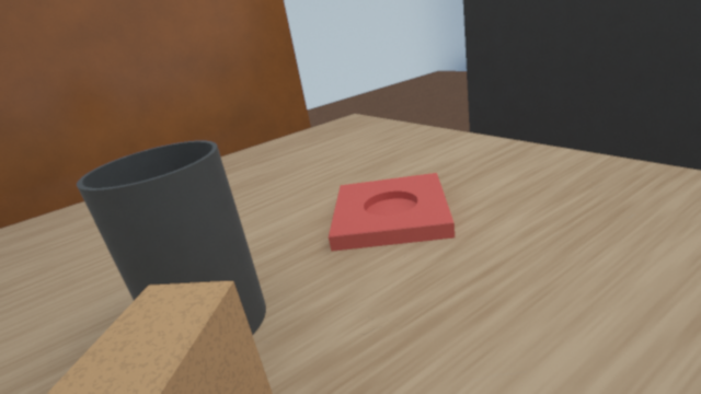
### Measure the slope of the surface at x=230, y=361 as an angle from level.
~90 deg

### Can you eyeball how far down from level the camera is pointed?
~24 deg

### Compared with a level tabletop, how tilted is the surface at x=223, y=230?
~90 deg

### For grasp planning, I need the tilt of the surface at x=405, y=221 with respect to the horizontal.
~1 deg

